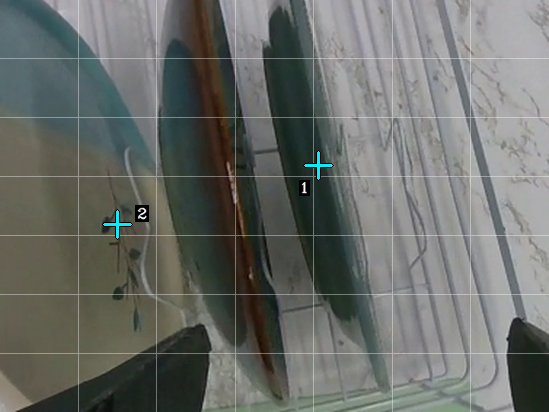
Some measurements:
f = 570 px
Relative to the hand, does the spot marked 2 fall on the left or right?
That's left.
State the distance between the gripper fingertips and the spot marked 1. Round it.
The fingertips are 0.07 m from the spot marked 1.
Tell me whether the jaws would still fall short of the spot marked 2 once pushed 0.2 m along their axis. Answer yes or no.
No
